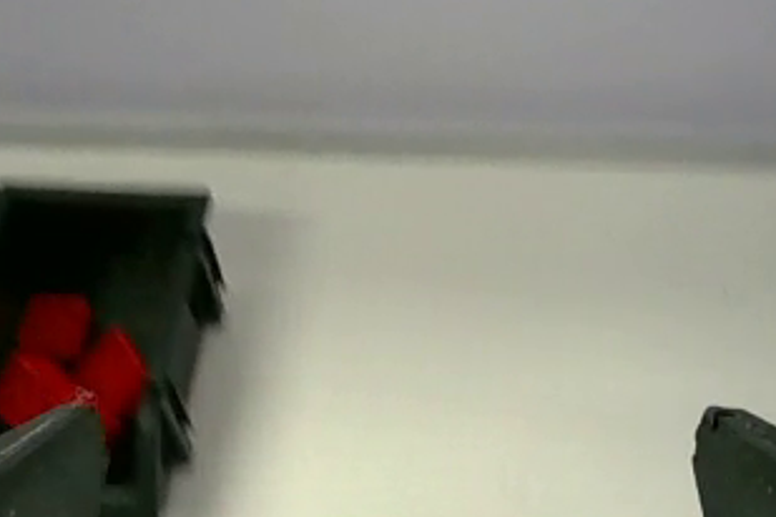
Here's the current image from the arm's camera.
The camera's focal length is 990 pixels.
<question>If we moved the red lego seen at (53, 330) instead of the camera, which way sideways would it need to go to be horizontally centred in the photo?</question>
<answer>right</answer>
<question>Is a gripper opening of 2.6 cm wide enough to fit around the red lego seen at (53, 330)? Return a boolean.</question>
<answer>false</answer>
